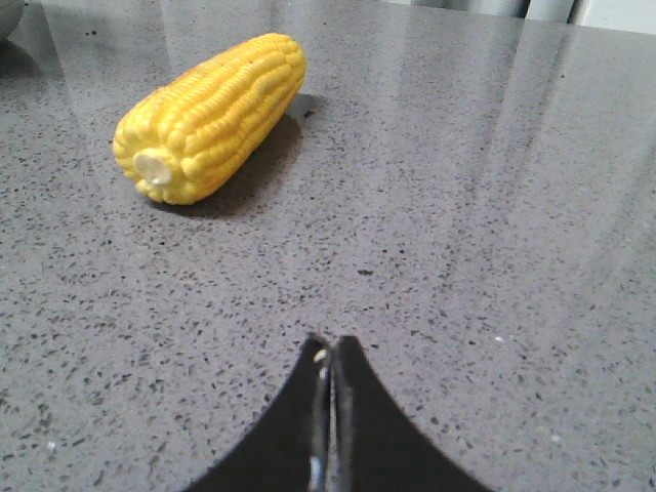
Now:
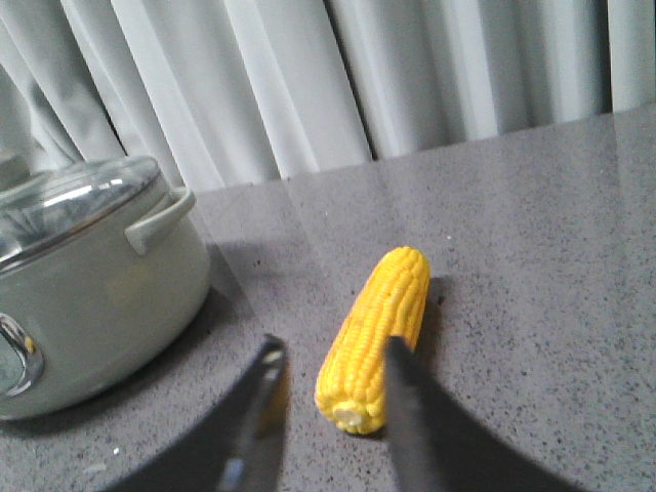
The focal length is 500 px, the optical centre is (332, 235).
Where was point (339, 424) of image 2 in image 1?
[140, 185]
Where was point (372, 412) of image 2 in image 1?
[188, 169]
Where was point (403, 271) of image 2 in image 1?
[276, 50]
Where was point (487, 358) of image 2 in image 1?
[344, 170]
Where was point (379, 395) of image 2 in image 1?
[205, 149]
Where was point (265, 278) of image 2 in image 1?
[97, 48]
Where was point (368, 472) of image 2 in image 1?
[162, 243]
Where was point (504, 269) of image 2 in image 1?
[386, 104]
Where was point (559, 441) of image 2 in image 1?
[400, 251]
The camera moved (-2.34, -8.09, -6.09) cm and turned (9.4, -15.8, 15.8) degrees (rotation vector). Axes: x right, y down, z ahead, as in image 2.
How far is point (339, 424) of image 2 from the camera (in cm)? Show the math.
Same point in image 1: (140, 185)
Lens distortion: small
Corrected for the turn = (140, 185) rotated by (-9.4, 15.8, -15.8) degrees = (290, 300)
Disparity in y = 300 - 424 = -124 px
Pixels from centre = 300 - 235 = 65 px
Depth = (focal length × move down - pixels from centre × move ahead) / disparity = (500 × (-8.09) - 65 × (-6.09)) / (-124) = (-4045 - (-395.85)) / (-124) = -3649.15 / (-124) = 29.4 cm
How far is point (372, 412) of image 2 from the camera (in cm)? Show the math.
Same point in image 1: (188, 169)
Lens distortion: small
Corrected for the turn = (188, 169) rotated by (-9.4, 15.8, -15.8) degrees = (328, 273)
Disparity in y = 273 - 412 = -139 px
Pixels from centre = 273 - 235 = 38 px
Depth = (focal length × move down - pixels from centre × move ahead) / disparity = (500 × (-8.09) - 38 × (-6.09)) / (-139) = (-4045 - (-231.42)) / (-139) = -3813.58 / (-139) = 27.4 cm
